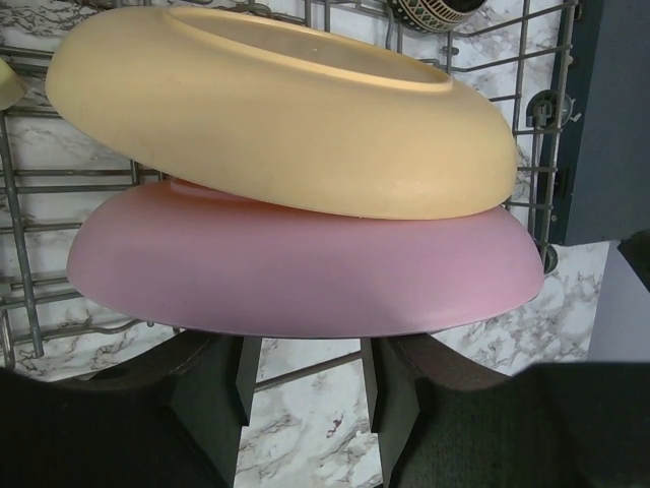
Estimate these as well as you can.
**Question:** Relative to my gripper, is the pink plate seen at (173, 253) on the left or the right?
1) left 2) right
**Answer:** 1

